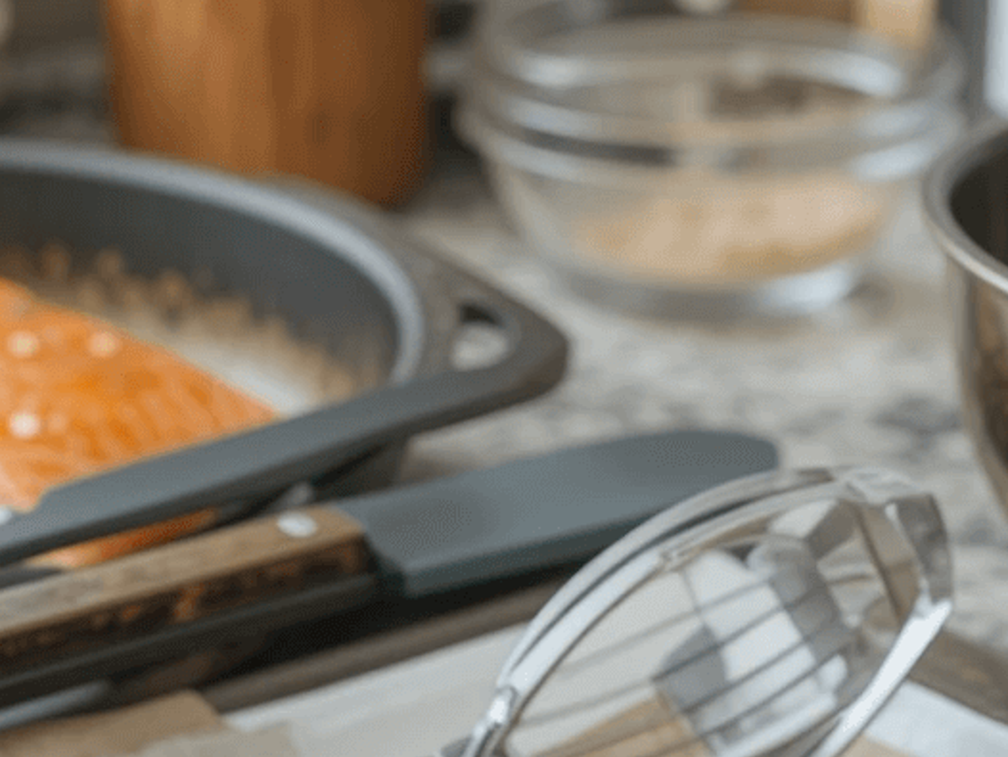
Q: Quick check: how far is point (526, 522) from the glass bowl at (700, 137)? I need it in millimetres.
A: 199 millimeters
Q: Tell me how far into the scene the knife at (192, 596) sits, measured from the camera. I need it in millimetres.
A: 644 millimeters
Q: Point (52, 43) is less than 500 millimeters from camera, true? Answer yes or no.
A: no
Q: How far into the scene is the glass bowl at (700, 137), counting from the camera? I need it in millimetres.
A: 851 millimeters
